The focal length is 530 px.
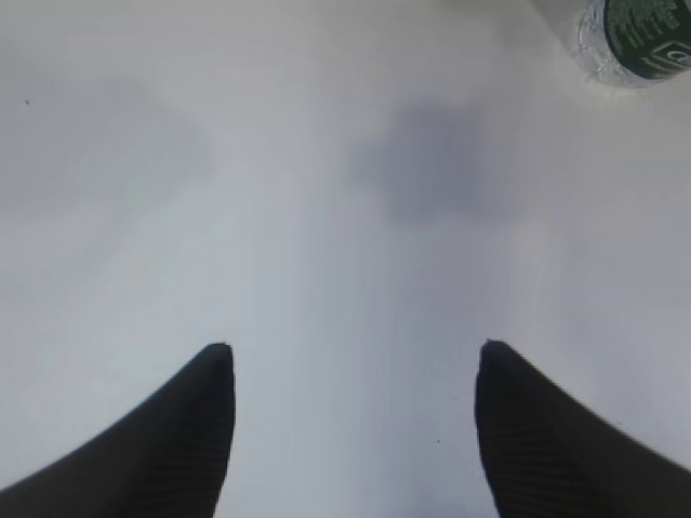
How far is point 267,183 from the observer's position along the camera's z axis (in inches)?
11.06

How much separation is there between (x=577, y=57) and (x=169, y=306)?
262mm

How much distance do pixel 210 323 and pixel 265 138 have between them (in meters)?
0.102

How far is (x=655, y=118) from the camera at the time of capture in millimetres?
304

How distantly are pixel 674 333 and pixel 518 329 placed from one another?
0.094m

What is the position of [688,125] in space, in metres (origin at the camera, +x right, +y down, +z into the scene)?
(0.197, -0.077, 0.307)

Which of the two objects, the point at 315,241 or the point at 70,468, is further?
the point at 315,241

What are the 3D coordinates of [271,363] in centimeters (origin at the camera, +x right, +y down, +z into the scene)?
(-3.9, 5.6, 28.7)

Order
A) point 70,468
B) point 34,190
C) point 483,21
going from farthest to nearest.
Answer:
point 483,21
point 34,190
point 70,468

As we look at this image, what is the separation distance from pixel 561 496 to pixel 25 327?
272 mm

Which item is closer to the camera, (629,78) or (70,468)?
(70,468)

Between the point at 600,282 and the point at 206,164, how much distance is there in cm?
22.9

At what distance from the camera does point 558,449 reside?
79 millimetres

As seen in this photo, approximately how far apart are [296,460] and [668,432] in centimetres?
21.6

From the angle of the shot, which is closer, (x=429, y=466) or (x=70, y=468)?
(x=70, y=468)

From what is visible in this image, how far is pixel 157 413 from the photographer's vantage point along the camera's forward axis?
88mm

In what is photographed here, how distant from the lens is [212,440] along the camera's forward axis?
0.343ft

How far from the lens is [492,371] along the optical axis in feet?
0.348

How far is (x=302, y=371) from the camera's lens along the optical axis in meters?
0.289

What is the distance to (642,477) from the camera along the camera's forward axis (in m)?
0.070

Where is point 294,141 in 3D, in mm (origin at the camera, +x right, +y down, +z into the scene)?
(-27, -63, 281)

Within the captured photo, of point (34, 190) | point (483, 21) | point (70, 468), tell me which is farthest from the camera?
point (483, 21)

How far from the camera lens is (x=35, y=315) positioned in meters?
0.271
